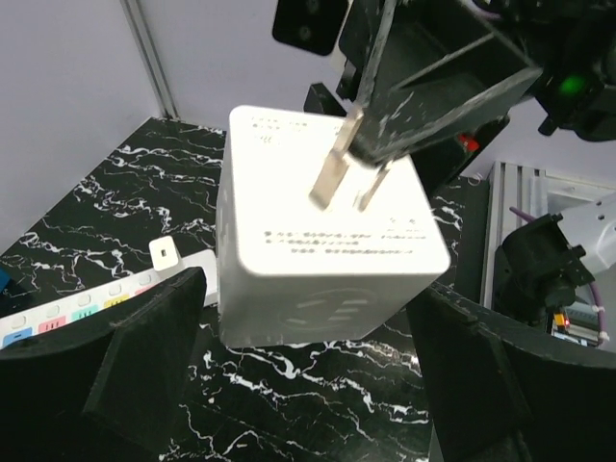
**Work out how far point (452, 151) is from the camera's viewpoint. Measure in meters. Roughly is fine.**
0.18 m

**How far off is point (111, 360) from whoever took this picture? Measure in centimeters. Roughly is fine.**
8 cm

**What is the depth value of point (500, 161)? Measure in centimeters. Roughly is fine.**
71 cm

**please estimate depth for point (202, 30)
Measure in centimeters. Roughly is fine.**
72 cm

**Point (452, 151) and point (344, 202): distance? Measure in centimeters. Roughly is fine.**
10 cm

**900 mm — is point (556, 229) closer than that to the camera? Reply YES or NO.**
YES

